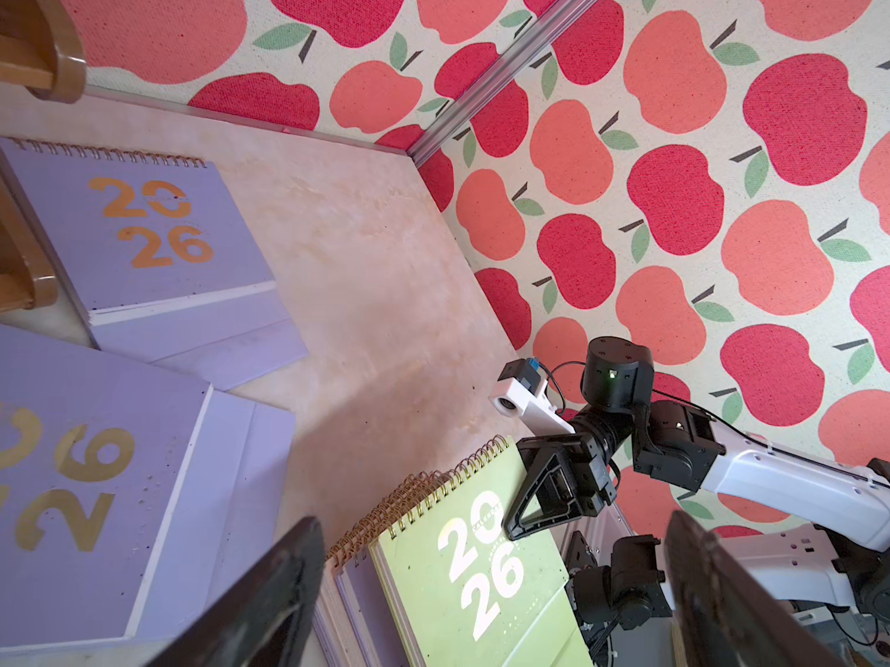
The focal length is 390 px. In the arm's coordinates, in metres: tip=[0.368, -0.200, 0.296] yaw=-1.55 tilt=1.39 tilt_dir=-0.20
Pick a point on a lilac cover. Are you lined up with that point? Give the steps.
Lilac cover: at (55, 592)
Going straight down, the gripper lands at: (109, 659)
Gap right in the picture: about -0.041 m
Gap up in the picture: about 0.022 m
Picture right, in the arm's axes = (cos(yaw), sin(yaw)) = (cos(-1.55), sin(-1.55)) = (0.021, -1.000)
Picture up, in the arm's axes = (-sin(yaw), cos(yaw)) = (1.000, 0.021)
Move = gap right * picture right + gap up * picture up = -0.041 * (0.021, -1.000) + 0.022 * (1.000, 0.021) = (0.021, 0.041) m
Target = tip + move = (0.368, -0.200) + (0.021, 0.041) = (0.389, -0.159) m
Length of the move = sqrt(0.021^2 + 0.041^2) = 0.046 m
Lined up (within 0.02 m)? 0.046 >= 0.02, so no
